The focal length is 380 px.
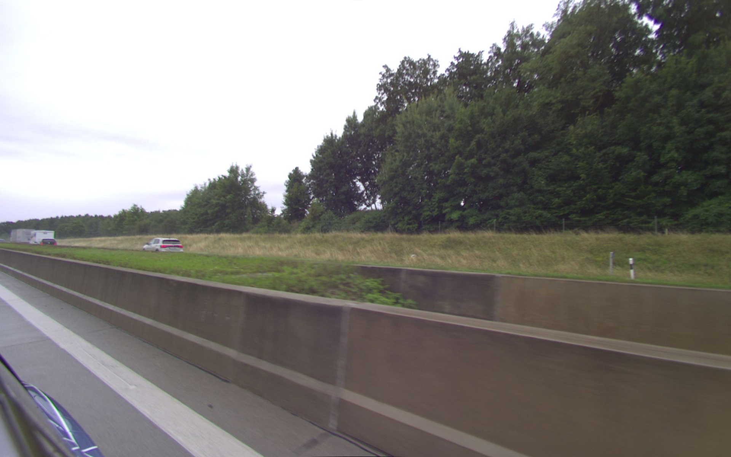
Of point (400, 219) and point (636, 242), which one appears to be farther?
point (400, 219)

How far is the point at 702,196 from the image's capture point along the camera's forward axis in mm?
29204

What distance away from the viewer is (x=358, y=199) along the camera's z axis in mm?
63466

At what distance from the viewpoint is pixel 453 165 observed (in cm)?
3982

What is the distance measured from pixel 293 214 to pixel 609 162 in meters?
49.2

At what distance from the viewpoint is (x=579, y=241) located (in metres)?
24.7

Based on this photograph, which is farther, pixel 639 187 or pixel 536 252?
pixel 639 187

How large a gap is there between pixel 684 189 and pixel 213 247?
50.7 m

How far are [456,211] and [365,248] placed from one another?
12980 mm

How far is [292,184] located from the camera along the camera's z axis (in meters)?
72.3

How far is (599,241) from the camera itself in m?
24.1

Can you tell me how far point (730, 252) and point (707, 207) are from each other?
1044cm

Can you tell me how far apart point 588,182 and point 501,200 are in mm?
7721

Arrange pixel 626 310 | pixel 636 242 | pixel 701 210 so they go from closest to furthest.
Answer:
pixel 626 310
pixel 636 242
pixel 701 210

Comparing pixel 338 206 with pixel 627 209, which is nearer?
pixel 627 209

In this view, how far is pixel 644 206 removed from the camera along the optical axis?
32627mm

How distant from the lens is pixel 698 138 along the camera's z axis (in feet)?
91.6

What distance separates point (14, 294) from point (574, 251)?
87.4 ft

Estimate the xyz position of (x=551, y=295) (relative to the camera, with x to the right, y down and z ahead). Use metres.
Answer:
(2.32, 0.81, 4.61)

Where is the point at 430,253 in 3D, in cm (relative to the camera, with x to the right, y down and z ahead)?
(548, 200, 2961)

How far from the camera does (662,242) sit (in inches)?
855

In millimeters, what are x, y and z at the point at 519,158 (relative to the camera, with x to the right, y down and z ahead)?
(16261, -6858, 38812)

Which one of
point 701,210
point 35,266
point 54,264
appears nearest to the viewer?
point 54,264
